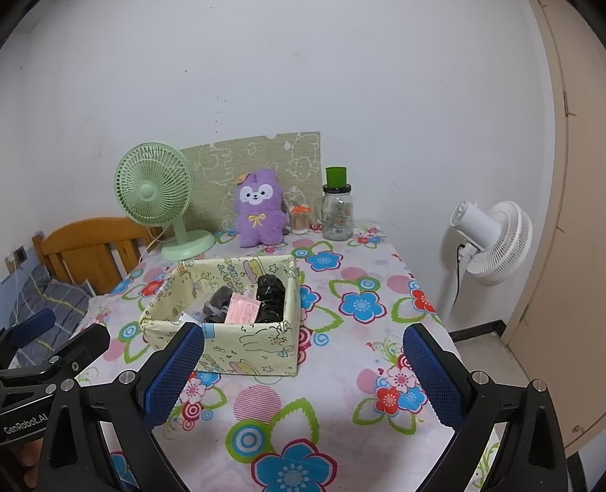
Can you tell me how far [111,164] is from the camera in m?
0.64

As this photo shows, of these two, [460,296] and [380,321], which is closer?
[380,321]

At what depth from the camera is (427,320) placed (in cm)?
34.8

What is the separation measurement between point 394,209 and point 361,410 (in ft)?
2.12

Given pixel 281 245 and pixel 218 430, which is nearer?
pixel 218 430

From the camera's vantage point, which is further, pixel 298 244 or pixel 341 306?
pixel 298 244

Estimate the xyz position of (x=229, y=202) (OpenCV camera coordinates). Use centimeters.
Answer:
(-23.1, -13.8, 73.7)

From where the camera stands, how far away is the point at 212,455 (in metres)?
0.18

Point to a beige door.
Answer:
(583, 222)

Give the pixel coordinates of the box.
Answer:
[249,347]

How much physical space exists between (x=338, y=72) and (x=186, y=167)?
1.608 feet

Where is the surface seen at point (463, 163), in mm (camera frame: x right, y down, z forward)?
(547, -288, 675)

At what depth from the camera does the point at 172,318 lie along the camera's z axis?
315 millimetres

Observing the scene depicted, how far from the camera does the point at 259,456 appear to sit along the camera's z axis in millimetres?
183

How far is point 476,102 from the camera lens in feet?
1.88

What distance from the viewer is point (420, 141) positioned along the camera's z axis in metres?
0.65

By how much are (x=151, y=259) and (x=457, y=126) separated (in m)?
1.05

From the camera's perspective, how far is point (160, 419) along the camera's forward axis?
0.06 metres

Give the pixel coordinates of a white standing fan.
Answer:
(492, 242)

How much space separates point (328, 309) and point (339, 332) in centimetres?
5.6
